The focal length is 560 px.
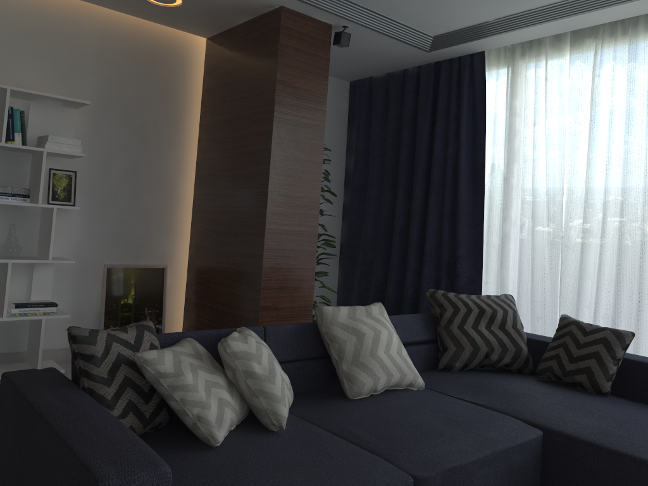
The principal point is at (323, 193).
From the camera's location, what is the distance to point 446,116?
185 inches

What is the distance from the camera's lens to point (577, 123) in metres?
3.89

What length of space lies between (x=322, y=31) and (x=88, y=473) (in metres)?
3.33

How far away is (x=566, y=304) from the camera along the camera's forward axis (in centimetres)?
385

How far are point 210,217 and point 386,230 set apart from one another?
1653 mm

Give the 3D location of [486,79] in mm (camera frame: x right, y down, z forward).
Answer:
(1294, -906, 4455)

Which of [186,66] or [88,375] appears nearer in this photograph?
[88,375]

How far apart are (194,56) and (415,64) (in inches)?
74.5

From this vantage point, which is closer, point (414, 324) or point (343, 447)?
point (343, 447)

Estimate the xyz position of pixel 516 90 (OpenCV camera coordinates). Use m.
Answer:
(1.47, -0.78, 4.28)

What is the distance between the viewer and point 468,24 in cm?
389

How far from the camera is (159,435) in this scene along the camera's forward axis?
6.40ft

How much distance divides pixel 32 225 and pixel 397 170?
2977 millimetres

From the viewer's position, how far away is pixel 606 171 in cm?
371

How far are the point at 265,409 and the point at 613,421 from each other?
4.97ft

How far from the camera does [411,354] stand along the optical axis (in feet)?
10.2

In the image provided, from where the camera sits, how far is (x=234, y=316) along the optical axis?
3.87 metres

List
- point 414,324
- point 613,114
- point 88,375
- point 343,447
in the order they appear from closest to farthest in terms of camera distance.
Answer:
point 88,375
point 343,447
point 414,324
point 613,114

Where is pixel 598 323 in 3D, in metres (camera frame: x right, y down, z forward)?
(1.80, 0.86, 3.67)

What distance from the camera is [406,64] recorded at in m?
4.92

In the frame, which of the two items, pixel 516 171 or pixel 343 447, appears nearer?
pixel 343 447

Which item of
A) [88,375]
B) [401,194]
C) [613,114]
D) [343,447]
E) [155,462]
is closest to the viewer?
[155,462]

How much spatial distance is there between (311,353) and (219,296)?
1.54 metres
